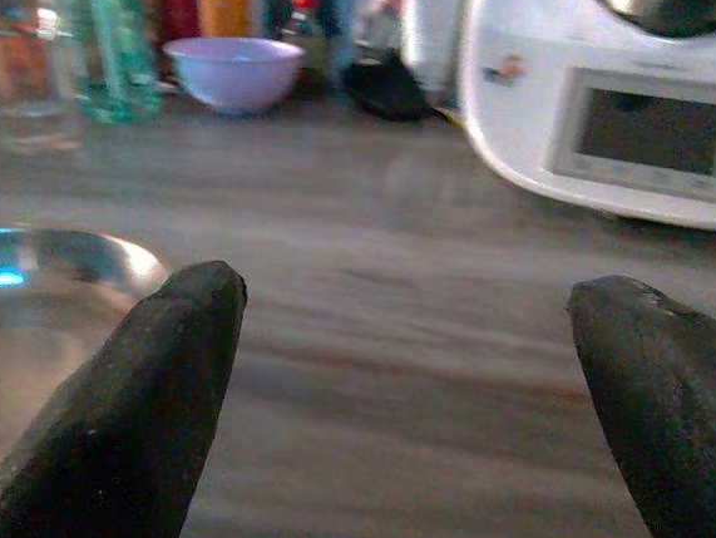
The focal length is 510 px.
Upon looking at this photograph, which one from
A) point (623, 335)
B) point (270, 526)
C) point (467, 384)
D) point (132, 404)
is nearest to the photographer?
point (132, 404)

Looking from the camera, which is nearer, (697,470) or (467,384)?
(697,470)

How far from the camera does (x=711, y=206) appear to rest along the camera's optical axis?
1.025 feet

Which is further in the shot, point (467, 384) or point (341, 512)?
point (467, 384)

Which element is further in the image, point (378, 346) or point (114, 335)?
point (378, 346)

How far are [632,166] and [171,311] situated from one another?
33.2cm

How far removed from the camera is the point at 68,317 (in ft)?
0.686

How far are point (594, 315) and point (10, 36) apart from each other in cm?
44.2

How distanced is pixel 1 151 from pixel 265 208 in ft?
0.758

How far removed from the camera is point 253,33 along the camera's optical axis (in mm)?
606

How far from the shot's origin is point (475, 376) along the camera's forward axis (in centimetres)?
21.0

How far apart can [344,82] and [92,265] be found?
0.411 meters

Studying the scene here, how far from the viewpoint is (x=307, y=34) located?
0.577 m

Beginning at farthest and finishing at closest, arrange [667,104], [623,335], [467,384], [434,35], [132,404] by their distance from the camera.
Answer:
1. [434,35]
2. [667,104]
3. [467,384]
4. [623,335]
5. [132,404]

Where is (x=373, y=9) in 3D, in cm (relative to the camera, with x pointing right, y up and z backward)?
(1.7, 29.3, -57.3)

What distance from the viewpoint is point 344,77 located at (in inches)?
22.23

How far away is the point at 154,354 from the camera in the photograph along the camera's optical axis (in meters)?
0.067

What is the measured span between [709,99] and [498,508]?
303 millimetres

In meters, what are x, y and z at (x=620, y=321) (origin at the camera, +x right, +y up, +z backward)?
(0.042, -0.008, -0.083)

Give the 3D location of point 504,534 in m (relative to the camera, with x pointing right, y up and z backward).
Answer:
(0.043, -0.078, -0.152)

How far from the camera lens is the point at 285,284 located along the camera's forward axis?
0.260 m

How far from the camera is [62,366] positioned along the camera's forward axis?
0.624 ft

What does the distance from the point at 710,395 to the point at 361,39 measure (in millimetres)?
596
